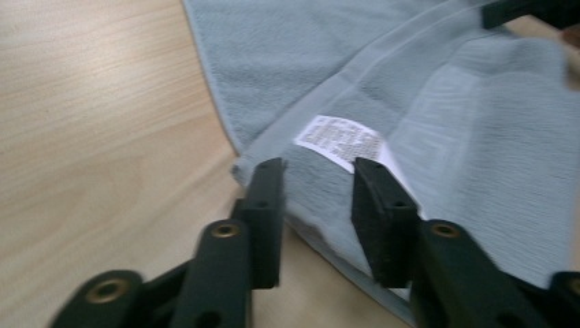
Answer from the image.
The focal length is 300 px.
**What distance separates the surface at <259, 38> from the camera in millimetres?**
237 millimeters.

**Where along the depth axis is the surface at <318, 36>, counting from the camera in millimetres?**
253 millimeters.

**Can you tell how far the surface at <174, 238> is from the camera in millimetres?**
137 millimeters.

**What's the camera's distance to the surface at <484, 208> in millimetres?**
175 millimeters.

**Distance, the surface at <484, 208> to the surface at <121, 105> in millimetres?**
223 millimeters.

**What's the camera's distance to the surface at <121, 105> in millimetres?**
173 millimeters.

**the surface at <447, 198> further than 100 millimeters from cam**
Yes.

